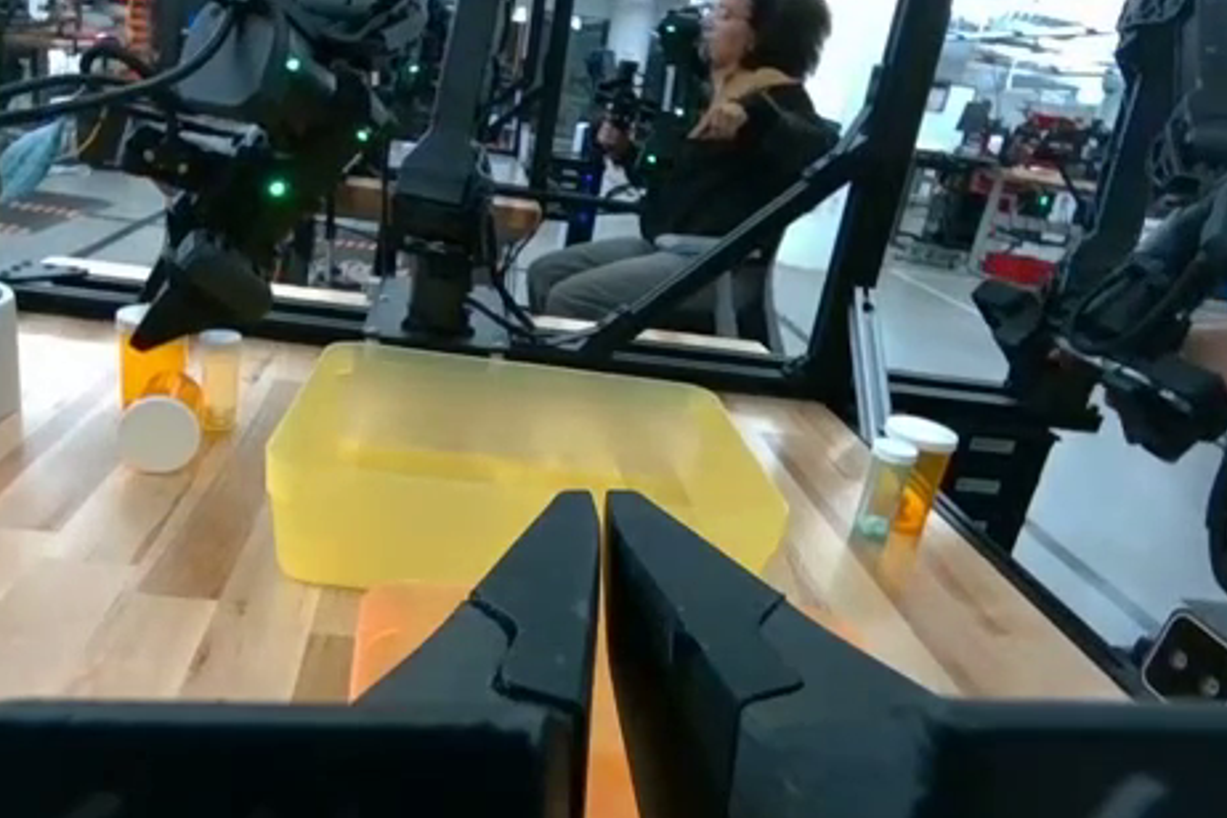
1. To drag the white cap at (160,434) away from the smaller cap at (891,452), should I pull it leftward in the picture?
Yes
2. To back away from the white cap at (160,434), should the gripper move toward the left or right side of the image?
Right
